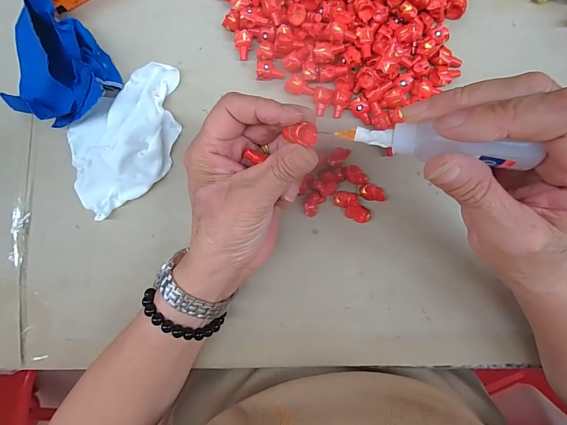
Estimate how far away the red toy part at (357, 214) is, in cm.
27.2
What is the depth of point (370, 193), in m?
0.269
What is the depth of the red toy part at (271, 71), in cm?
29.1
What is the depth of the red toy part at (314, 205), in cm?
27.6
